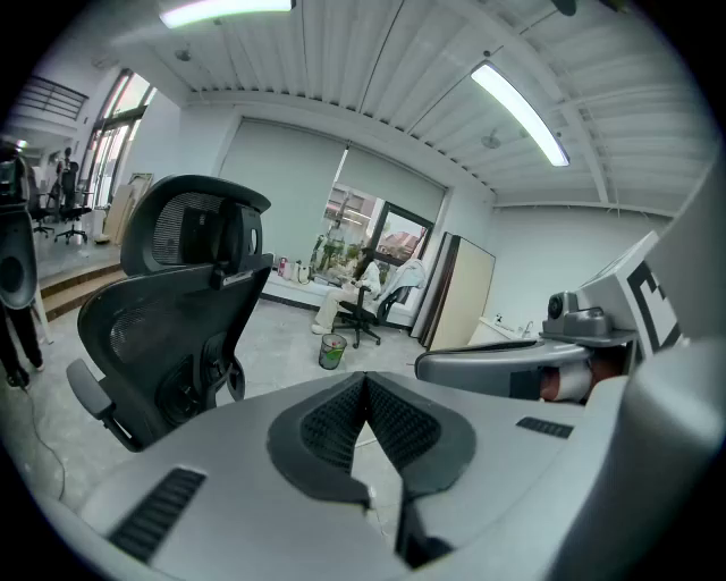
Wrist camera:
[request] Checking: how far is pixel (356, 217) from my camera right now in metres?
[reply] 2.48
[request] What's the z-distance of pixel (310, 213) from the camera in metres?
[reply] 2.29
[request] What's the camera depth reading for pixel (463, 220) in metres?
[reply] 2.54
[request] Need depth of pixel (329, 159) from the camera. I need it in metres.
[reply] 2.09
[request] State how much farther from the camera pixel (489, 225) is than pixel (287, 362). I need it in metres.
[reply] 1.25
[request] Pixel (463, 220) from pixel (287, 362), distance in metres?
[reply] 3.19
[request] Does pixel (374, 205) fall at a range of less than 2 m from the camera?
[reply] no
